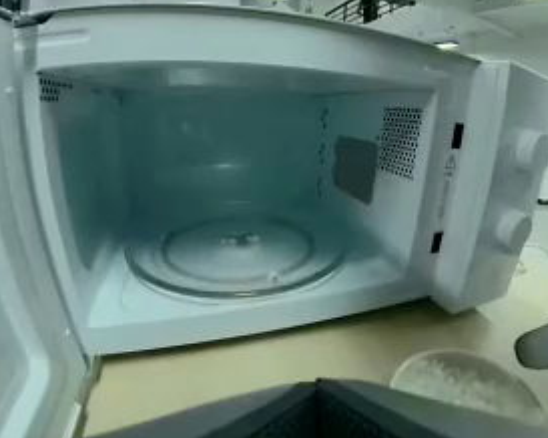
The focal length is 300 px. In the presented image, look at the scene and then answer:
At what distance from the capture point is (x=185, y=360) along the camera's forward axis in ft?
0.82

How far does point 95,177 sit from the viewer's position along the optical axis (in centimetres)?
29.3

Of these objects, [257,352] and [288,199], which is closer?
[257,352]

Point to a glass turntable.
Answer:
[235,254]

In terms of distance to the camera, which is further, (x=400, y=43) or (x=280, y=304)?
(x=280, y=304)

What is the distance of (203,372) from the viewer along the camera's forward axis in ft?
0.78

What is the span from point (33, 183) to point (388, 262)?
0.31 metres

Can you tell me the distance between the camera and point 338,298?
0.27 meters

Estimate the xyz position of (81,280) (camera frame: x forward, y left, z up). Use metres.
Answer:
(0.221, 0.152, -0.046)

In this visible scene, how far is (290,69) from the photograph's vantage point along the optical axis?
19.5 cm

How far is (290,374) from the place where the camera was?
235mm

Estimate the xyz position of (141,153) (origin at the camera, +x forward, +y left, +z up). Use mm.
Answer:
(427, 192, 94)

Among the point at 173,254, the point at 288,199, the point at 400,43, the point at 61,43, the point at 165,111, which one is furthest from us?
the point at 288,199

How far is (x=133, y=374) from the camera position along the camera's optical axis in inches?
9.12

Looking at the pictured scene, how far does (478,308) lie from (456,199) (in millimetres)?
151

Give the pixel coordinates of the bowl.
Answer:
(466, 378)

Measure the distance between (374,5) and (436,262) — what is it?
22.740ft

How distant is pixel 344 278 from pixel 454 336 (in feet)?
0.43

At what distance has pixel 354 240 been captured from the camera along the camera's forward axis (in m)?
0.35
